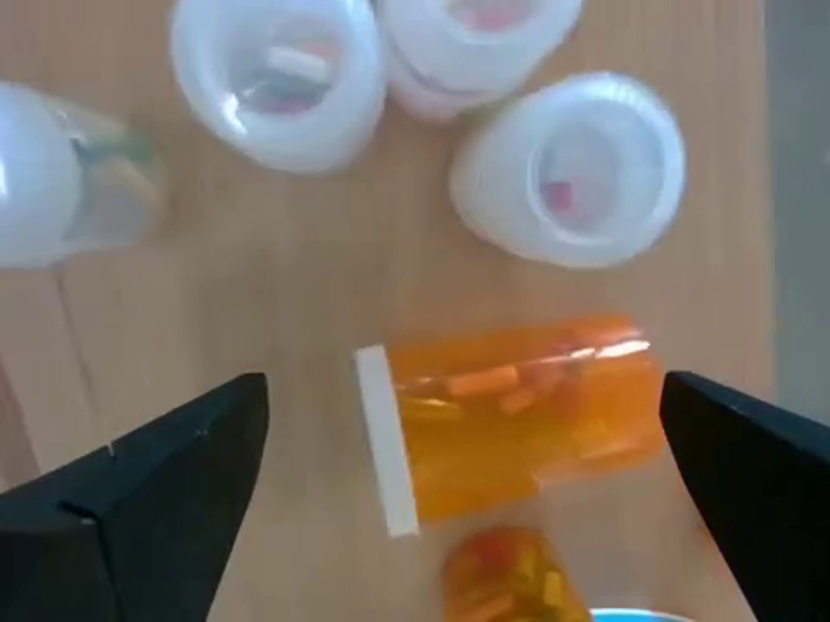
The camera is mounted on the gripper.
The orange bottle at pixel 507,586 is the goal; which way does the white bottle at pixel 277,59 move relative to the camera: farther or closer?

Farther.

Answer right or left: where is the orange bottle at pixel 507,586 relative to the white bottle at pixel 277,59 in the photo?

Right.

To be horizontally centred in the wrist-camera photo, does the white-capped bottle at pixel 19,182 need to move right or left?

Right.

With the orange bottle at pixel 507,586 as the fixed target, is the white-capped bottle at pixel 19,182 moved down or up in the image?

Down.

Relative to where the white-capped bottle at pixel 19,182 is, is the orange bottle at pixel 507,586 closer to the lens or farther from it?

Farther.

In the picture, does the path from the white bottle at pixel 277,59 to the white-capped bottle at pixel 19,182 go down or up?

Down.

